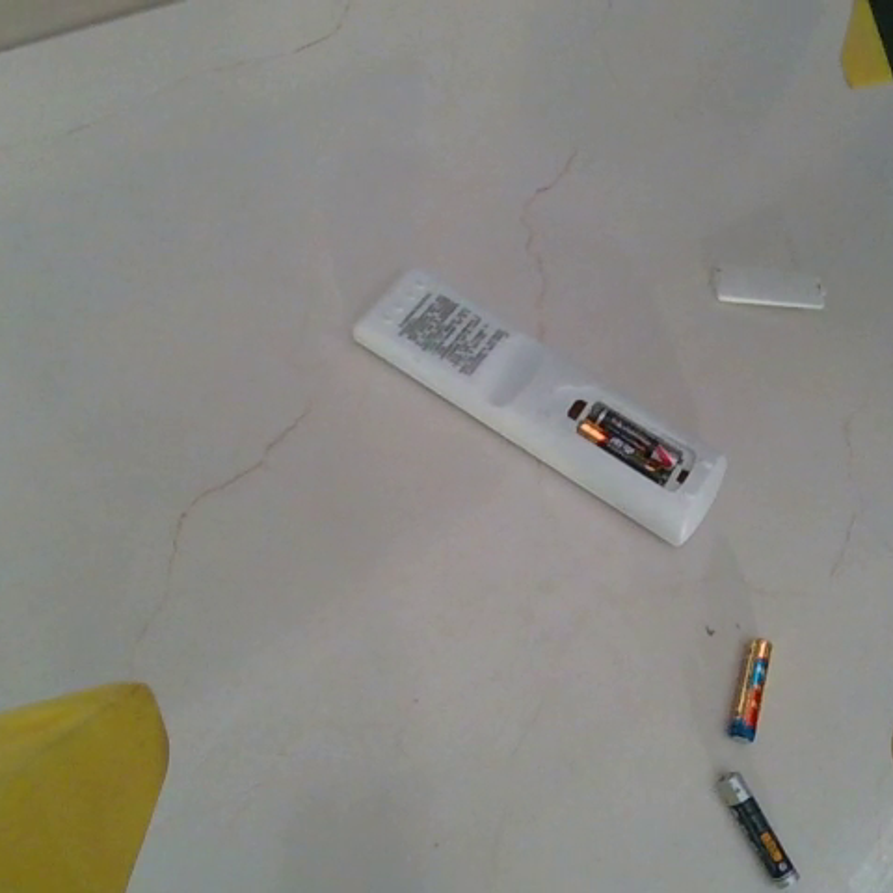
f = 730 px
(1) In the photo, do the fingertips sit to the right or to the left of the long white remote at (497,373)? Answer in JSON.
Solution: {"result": "right"}
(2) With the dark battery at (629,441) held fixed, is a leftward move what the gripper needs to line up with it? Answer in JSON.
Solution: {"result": false}
